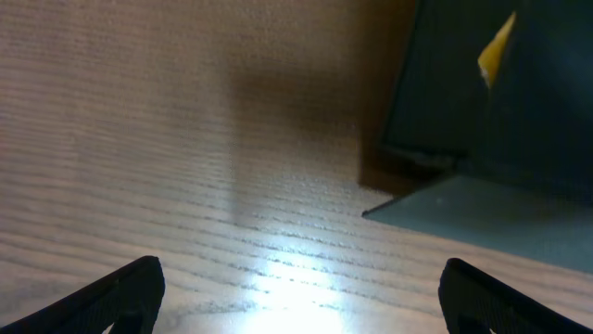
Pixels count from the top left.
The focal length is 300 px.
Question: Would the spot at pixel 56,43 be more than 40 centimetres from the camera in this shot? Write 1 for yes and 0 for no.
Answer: 0

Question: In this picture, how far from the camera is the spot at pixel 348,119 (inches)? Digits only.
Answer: 5.9

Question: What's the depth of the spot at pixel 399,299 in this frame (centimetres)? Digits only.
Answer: 16.2

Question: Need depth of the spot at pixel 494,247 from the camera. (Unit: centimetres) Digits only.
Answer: 14.7

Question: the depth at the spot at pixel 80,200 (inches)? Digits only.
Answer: 6.2

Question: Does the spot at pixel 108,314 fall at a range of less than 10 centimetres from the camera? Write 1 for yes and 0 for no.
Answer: 1

